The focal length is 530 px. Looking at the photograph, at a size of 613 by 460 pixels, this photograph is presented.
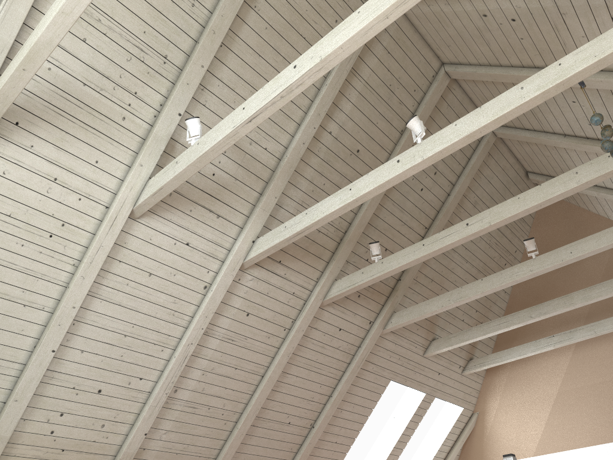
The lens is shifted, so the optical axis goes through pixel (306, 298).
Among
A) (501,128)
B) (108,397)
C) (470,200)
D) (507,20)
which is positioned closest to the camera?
(507,20)

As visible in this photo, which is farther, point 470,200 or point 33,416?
point 470,200

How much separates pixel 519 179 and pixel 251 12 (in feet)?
7.47

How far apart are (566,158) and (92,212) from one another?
266 centimetres

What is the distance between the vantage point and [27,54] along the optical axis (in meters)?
1.50

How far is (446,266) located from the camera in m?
3.54

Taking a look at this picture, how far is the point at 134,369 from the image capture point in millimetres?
2478

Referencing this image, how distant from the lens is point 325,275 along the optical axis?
9.51 feet

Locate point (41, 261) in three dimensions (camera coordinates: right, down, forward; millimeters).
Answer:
(-1032, -144, 2047)

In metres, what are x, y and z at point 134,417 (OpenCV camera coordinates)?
(-0.84, 0.59, 2.58)

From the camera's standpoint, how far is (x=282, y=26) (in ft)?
7.30

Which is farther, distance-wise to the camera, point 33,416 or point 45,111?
point 33,416

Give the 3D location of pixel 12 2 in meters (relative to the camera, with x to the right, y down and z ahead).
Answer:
(-0.92, -0.93, 1.65)

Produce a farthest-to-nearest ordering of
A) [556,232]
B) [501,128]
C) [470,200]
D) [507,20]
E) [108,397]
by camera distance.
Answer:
[556,232] → [470,200] → [501,128] → [108,397] → [507,20]

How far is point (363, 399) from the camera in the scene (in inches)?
142

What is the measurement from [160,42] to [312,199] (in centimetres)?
102

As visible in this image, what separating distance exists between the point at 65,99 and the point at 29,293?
75 centimetres

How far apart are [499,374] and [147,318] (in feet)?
10.2

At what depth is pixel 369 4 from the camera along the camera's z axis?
1.50 meters

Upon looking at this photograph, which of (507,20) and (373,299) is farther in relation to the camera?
(373,299)

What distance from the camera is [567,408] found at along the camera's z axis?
4.18 meters

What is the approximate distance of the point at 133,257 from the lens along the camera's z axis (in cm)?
225

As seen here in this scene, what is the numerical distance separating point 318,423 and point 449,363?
127 cm
